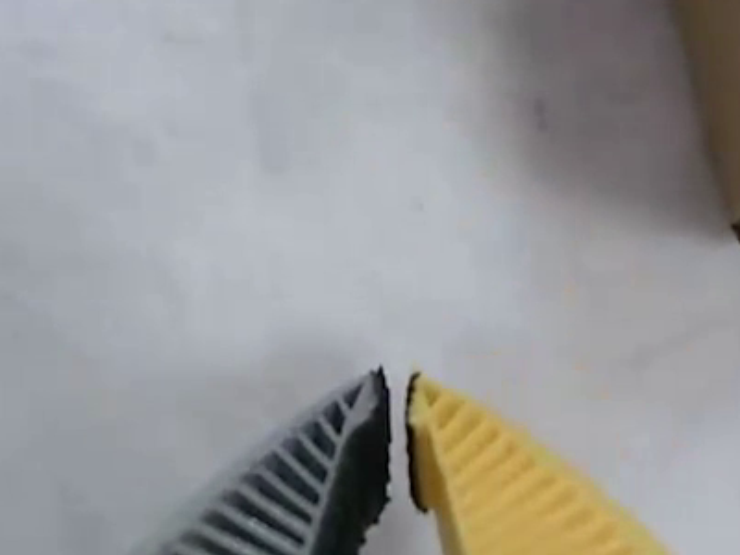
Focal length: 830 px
How far off is the point at x=10, y=97 from whoever took this picture in inches? Answer in JSON. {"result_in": 7.2}
Estimate the distance from the camera to the point at x=679, y=505. (Unit: inches) Answer in JSON. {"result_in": 5.8}
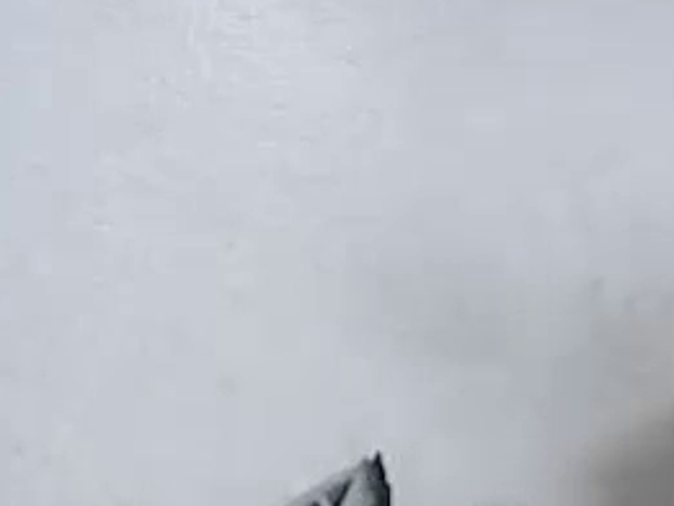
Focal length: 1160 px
How far off is the point at x=592, y=406 from whoever took this picture in inches? Answer in JSON. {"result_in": 10.1}
Estimate the distance from the camera to the point at x=102, y=442. (Unit: inches) Answer in JSON. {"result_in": 10.4}
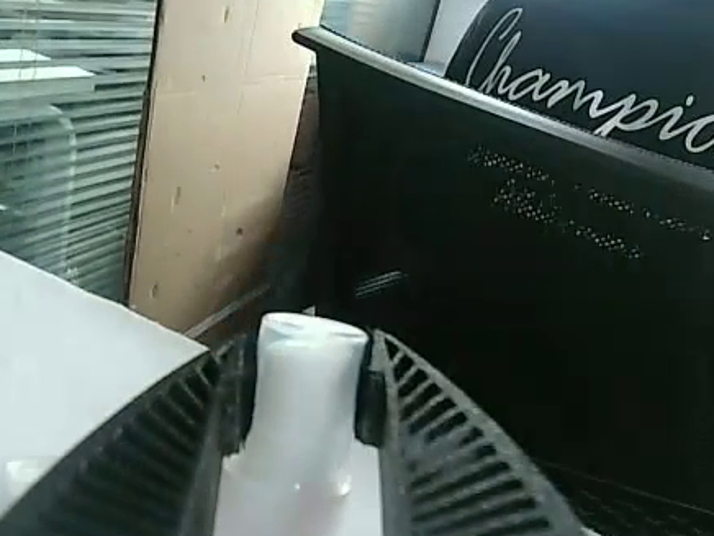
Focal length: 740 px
How far off is the point at x=662, y=113 from whoever took this picture in inches? Answer in JSON. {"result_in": 23.0}
Estimate the distance from the camera to the point at x=701, y=56. (Unit: inches) Answer in JSON. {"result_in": 22.8}
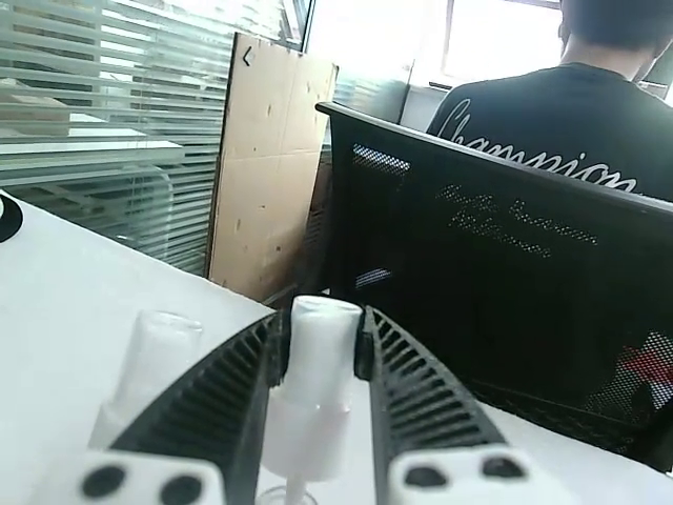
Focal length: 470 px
How far off is the point at x=412, y=462 from whoever took this picture in inches? Answer in JSON. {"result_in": 2.9}
Estimate the distance from the camera to the point at x=371, y=180. (Unit: inches) Answer in JSON. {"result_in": 20.5}
